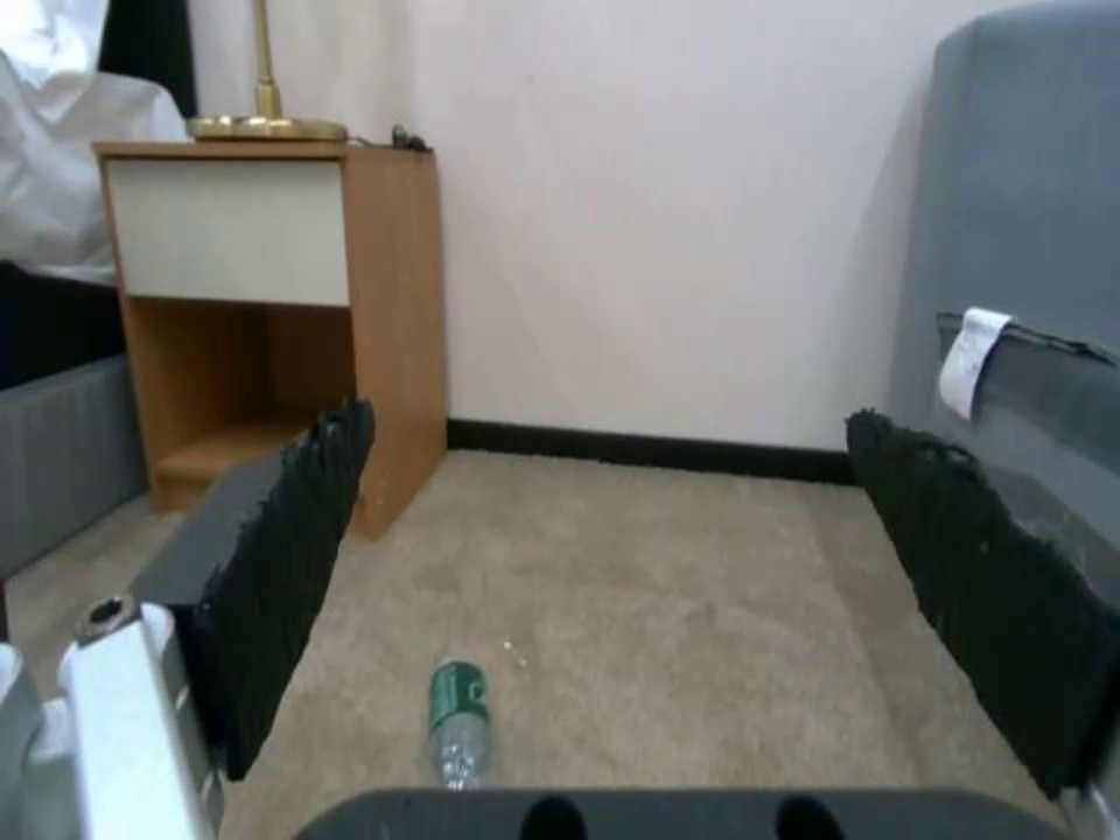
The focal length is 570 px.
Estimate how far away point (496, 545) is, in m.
0.874
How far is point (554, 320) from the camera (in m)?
1.090
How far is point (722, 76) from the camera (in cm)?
95.2
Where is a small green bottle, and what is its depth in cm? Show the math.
Position in the image: (459, 714)
Edge pixels: (428, 724), (489, 724)
Apparent size = 489 - 428 = 61 px
Physical size ≈ 5.5 cm
Depth = focal length × physical size / apparent size = 570 × 5.5 / 61 = 51.4 cm
